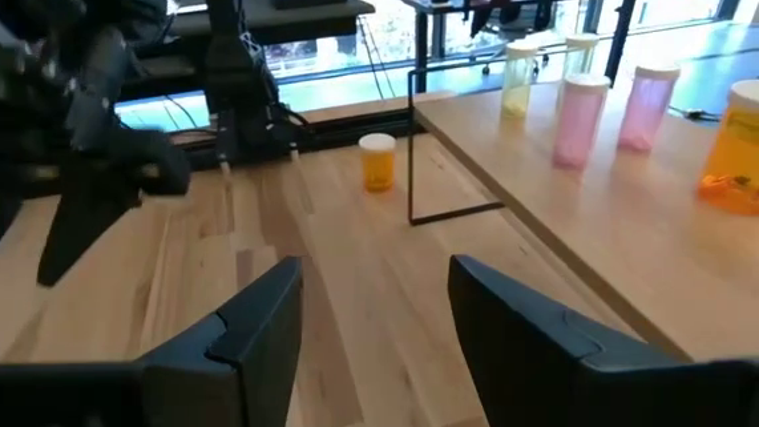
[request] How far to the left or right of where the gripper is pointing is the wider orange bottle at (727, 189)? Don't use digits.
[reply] Right two hundred fourteen millimetres.
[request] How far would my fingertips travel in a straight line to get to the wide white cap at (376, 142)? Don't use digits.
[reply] Four hundred forty-five millimetres.
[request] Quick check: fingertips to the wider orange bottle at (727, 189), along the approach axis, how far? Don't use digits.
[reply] One hundred forty millimetres.
